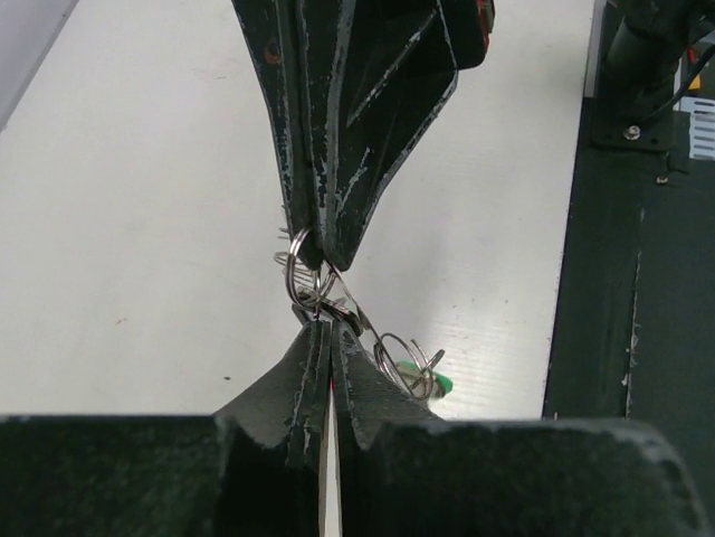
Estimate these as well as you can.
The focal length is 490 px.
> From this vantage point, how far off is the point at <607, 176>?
18.5 inches
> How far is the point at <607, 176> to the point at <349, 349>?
17.3 inches
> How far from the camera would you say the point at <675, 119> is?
18.7 inches
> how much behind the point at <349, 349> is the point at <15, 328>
15.4 inches
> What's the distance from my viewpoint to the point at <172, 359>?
18.4 inches
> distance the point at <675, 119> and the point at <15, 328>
28.0 inches
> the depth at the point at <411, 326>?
17.5 inches
